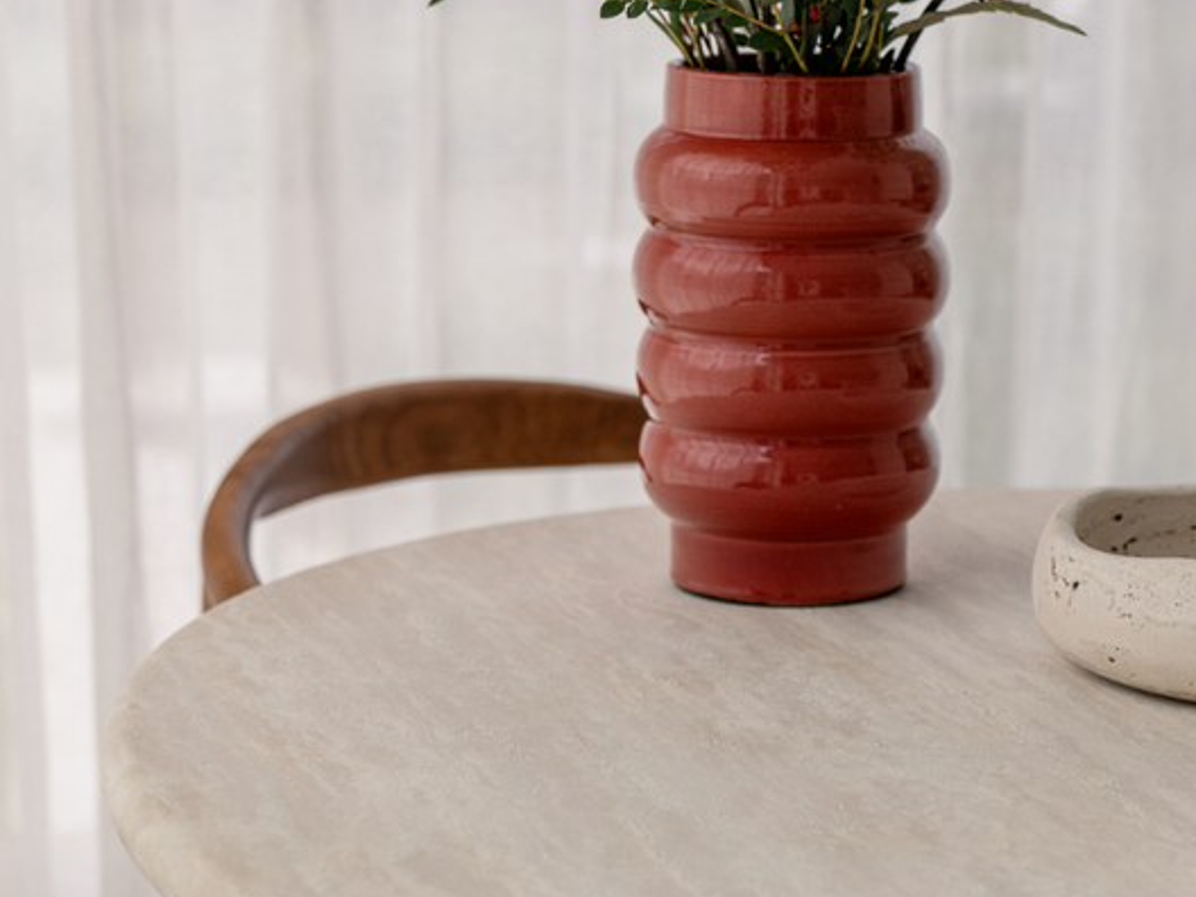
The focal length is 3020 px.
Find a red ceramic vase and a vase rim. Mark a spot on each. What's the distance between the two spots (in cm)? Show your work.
Red ceramic vase: at (789, 329), depth ≈ 173.7 cm
Vase rim: at (791, 105), depth ≈ 171.4 cm
Difference across the image ≈ 12.5 cm
Depth difference = 173.7 - 171.4 = 2.3 cm
Total distance = √(difference across the image² + depth difference²) = √(12.5² + 2.3²) = 12.7 cm
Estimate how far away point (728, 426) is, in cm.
176.0
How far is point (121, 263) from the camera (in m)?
2.584
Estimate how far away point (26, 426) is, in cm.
260.0
